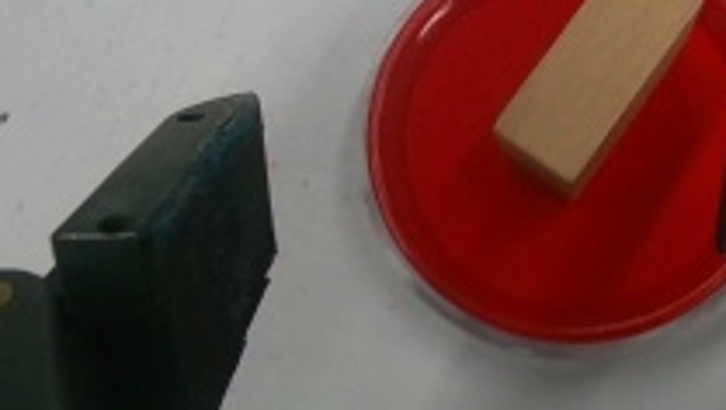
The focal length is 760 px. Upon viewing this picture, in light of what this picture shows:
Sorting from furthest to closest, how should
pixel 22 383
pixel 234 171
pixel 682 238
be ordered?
pixel 682 238
pixel 234 171
pixel 22 383

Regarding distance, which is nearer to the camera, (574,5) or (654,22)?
(654,22)

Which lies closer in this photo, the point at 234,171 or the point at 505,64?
the point at 234,171

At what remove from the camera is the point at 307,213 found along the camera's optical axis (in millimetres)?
159

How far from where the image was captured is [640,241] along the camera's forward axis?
0.128m

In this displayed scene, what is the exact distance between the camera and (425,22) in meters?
0.143

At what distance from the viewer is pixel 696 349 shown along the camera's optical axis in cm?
13.4

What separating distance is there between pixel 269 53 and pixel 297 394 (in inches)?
2.84

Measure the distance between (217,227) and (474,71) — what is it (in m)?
0.068

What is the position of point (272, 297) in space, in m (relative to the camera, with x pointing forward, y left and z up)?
(0.158, 0.018, -0.019)

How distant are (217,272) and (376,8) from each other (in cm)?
8.8

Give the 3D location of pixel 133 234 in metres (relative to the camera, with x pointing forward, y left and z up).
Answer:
(0.075, 0.022, -0.003)

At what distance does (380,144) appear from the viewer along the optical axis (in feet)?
0.462

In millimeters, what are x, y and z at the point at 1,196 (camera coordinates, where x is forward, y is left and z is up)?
(179, 79, 2)

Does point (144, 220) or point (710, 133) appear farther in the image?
point (710, 133)

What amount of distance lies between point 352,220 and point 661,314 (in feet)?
0.210

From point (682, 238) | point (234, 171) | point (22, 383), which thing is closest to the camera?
point (22, 383)

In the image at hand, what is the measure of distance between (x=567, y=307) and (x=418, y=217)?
32 millimetres

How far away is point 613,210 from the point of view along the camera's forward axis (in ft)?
0.428

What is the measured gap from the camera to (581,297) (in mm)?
130

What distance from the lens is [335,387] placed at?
0.152 metres

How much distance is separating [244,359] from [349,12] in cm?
7.6

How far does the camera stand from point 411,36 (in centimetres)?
14.3
